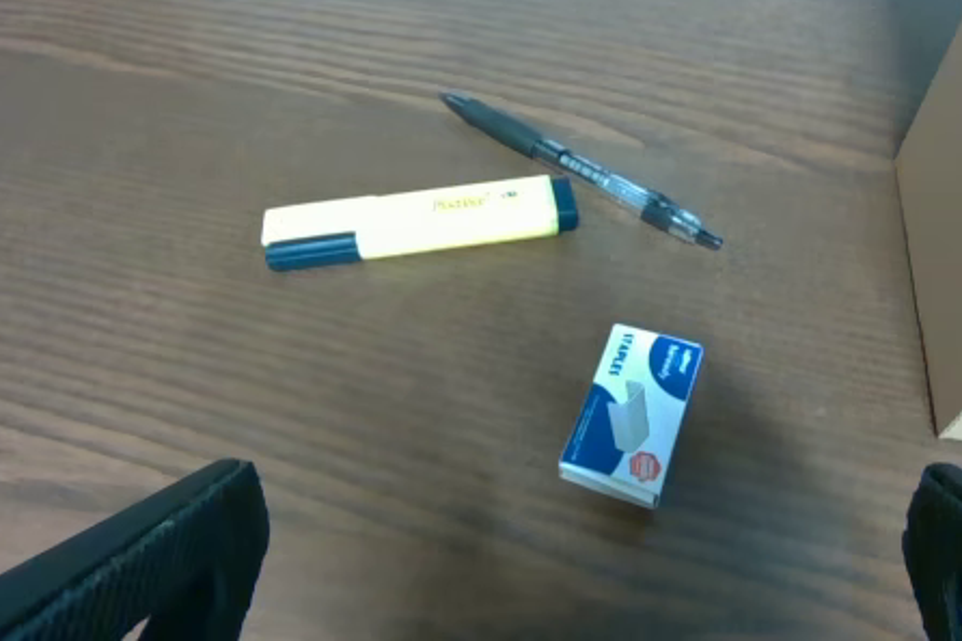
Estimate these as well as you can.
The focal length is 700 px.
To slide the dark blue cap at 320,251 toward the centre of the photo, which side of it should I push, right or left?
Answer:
left
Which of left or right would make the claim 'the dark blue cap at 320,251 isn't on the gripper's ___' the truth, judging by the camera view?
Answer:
right
